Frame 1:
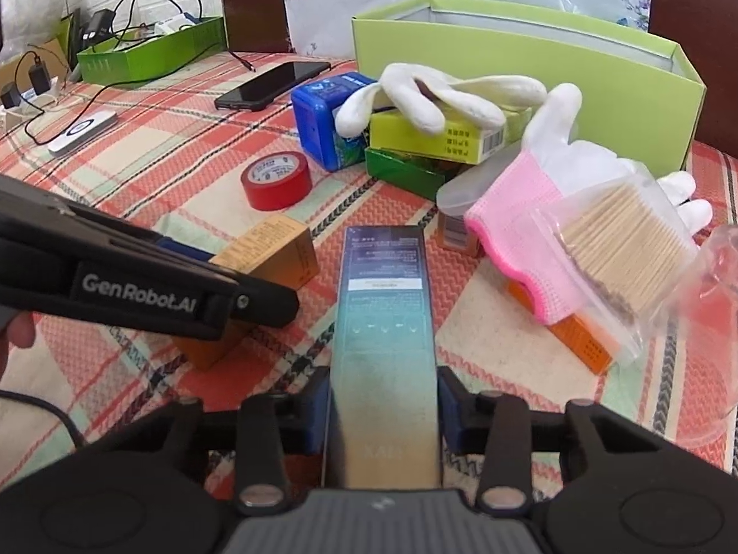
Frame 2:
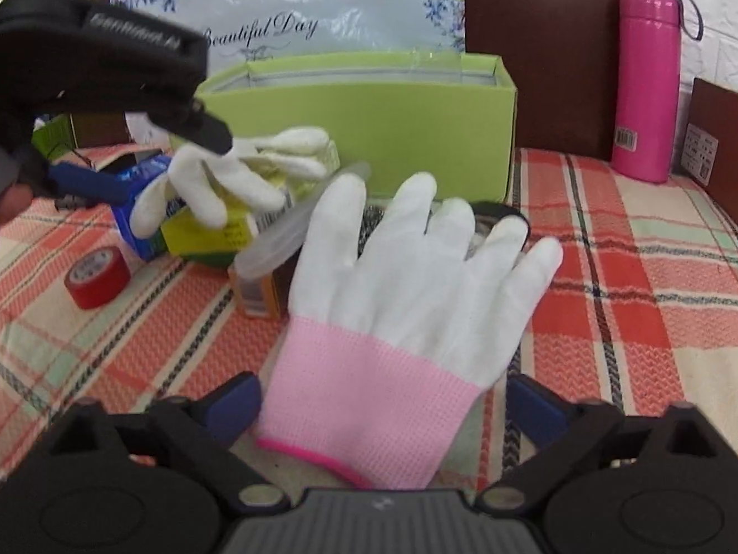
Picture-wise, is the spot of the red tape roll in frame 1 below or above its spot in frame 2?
above
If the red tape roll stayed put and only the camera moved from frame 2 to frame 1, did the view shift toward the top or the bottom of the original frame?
the bottom
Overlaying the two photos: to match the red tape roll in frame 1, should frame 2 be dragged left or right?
right
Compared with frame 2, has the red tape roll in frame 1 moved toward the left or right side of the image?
right
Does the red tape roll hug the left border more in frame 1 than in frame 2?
no
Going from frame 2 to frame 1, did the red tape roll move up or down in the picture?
up
